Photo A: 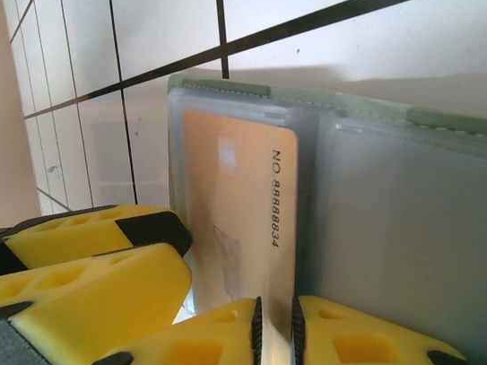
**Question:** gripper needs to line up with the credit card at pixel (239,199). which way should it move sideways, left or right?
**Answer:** left

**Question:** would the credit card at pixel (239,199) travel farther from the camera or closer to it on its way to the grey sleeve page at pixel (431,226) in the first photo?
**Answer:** closer

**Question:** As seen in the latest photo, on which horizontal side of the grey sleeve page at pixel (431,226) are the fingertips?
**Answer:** left

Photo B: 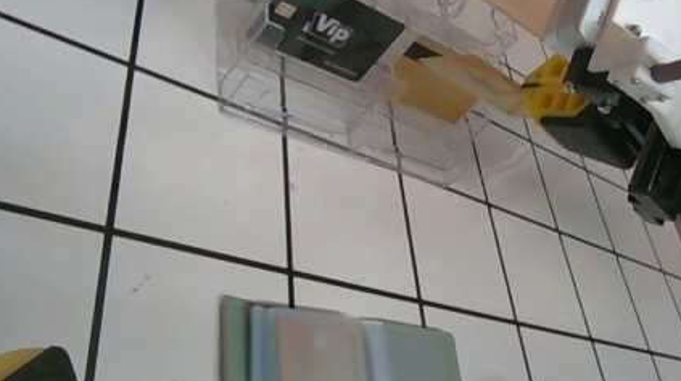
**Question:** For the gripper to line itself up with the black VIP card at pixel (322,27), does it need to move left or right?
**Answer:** left

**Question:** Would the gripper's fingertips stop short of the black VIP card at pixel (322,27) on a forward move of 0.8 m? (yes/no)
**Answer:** No.

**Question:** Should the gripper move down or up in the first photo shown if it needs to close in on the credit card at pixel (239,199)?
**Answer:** up

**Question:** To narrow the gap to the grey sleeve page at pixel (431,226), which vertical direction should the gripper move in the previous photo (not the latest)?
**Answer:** up

